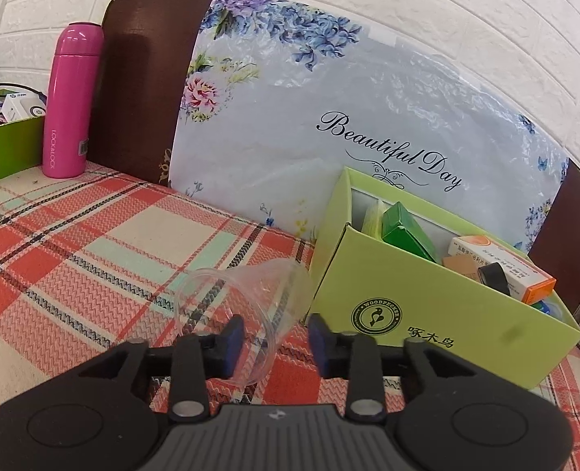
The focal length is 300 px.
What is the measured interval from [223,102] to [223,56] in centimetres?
5.3

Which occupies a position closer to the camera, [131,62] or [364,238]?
[364,238]

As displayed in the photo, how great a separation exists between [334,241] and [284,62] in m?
0.202

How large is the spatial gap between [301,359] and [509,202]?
312 mm

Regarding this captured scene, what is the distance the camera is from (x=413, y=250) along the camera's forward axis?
21.0 cm

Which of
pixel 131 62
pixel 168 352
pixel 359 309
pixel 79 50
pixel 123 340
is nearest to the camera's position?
pixel 168 352

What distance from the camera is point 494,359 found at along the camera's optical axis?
20.1 centimetres

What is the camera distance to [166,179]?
0.353 m

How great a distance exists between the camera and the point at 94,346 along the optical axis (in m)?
0.141

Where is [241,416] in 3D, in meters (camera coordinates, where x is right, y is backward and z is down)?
(-0.010, -0.055, 0.038)

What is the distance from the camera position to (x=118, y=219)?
0.831 feet

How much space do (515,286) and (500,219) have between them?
13.3cm

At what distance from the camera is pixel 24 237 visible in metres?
0.180

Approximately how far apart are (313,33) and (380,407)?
319 mm

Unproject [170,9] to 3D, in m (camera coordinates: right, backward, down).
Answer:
(-0.137, -0.264, -0.272)

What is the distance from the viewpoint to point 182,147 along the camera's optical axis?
331 millimetres

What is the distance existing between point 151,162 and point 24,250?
207 millimetres

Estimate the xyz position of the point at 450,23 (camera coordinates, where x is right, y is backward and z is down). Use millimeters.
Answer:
(188, -248, -247)

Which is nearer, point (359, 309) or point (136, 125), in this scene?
point (359, 309)

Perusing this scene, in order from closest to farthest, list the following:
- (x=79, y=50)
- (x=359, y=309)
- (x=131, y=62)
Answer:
1. (x=359, y=309)
2. (x=79, y=50)
3. (x=131, y=62)

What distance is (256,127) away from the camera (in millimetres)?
311

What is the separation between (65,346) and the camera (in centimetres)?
13.1

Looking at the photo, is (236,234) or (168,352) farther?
(236,234)
